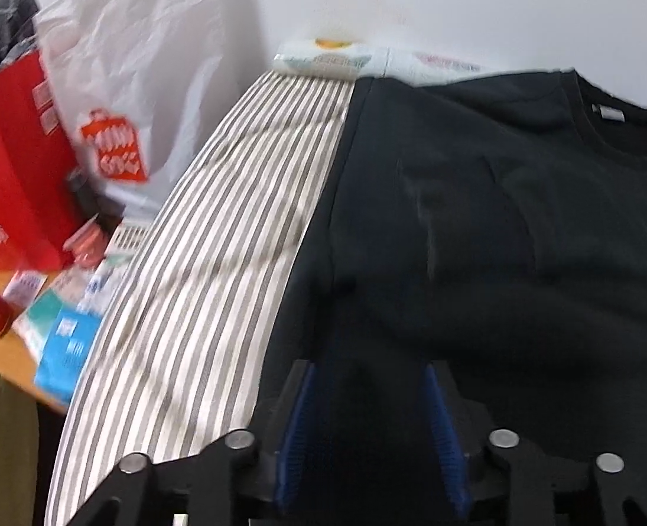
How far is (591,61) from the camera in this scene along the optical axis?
0.930 ft

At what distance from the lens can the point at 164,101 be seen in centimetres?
32.2

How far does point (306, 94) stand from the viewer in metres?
0.327

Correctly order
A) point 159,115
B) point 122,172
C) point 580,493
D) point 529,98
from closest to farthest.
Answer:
1. point 580,493
2. point 529,98
3. point 159,115
4. point 122,172

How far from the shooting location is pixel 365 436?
135 mm

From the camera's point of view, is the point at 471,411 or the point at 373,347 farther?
the point at 373,347

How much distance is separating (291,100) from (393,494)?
316 millimetres

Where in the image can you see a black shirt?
(584, 234)

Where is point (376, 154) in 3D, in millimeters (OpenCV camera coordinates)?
(33, -72, 230)

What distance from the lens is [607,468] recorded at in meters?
0.052

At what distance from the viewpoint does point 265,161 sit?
25.6cm

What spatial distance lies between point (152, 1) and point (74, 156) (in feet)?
0.721

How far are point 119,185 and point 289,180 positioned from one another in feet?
0.892

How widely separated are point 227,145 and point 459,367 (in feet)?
0.753

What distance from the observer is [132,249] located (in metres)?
0.387

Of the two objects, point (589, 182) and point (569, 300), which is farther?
point (589, 182)

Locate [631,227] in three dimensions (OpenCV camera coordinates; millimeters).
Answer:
(237, -31, 206)

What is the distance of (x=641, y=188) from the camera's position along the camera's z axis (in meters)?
0.253
